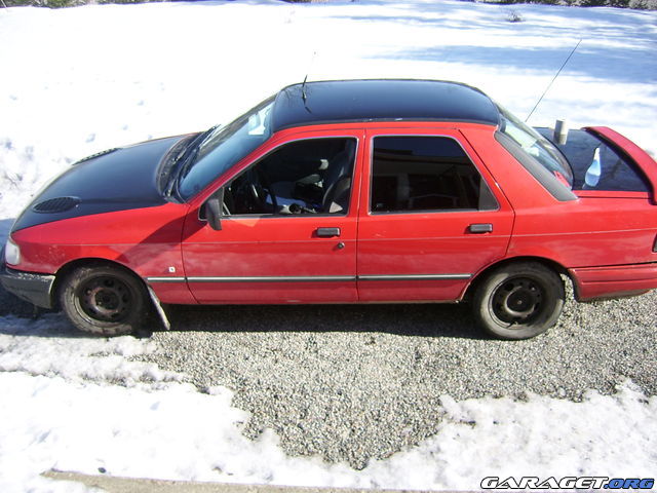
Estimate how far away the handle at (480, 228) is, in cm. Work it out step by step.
Edge pixels: (467, 228), (492, 228)
Real size ~ 14.6 cm
Size in the image = 492 - 467 = 25 px
Focal length ~ 660 px
Depth = focal length * real size / size in the image = 660 * 14.6 / 25 = 385.4 cm
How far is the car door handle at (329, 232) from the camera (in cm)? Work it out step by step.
Edge pixels: (315, 232), (340, 232)
Real size ~ 14.7 cm
Size in the image = 340 - 315 = 25 px
Depth = focal length * real size / size in the image = 660 * 14.7 / 25 = 388.1 cm
